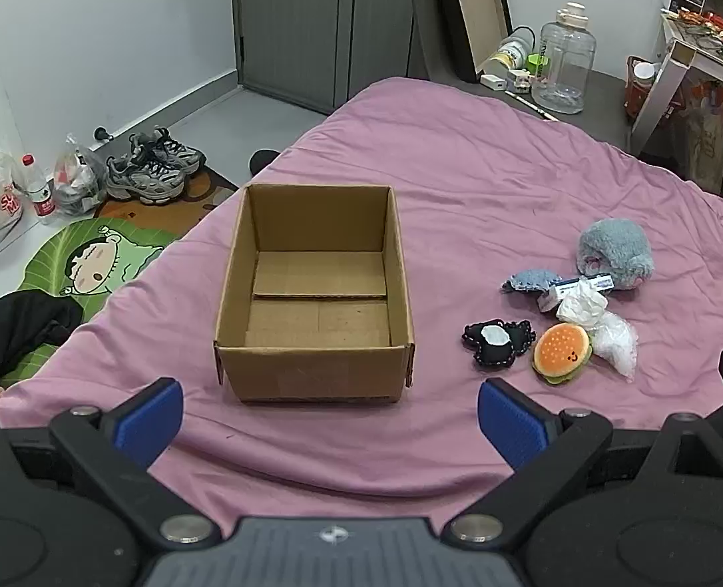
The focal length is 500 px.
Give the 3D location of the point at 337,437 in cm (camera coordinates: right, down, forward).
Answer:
(-1.9, 12.3, 41.0)

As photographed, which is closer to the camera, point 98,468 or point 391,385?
point 98,468

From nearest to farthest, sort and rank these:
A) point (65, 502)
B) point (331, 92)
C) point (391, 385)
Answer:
point (65, 502) < point (391, 385) < point (331, 92)

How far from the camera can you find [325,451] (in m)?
0.398

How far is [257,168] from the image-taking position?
1369mm

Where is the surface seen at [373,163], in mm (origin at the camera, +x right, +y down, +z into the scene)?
(18, -179, 667)

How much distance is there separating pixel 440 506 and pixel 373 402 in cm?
11.3

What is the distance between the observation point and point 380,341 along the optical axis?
1.553ft

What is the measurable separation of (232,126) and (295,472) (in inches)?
56.25

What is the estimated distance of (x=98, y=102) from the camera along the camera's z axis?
1.252 metres

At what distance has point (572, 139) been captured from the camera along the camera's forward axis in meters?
0.743

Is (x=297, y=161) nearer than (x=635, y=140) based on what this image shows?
Yes

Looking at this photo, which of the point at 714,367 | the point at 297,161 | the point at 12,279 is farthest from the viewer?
the point at 12,279

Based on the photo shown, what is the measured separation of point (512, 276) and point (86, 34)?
4.263 feet

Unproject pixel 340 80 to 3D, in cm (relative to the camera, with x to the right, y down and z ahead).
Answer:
(-6.4, -70.5, 153.4)

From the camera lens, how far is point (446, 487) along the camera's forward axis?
0.366 metres

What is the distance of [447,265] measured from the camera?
0.551m

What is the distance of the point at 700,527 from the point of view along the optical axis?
0.054 meters

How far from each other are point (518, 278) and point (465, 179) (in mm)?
217

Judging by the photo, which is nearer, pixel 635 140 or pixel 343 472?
pixel 343 472

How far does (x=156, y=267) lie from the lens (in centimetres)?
52.0

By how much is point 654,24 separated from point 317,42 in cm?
104.5

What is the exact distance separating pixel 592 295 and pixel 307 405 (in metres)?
0.283
